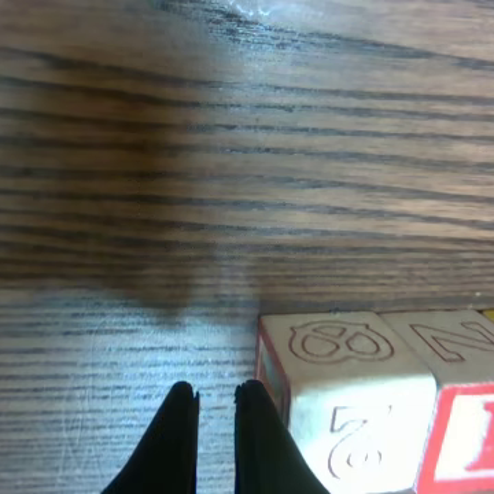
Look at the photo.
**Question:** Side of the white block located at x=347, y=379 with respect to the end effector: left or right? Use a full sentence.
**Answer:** To grasp the white block located at x=347, y=379, the jaws have to slide right.

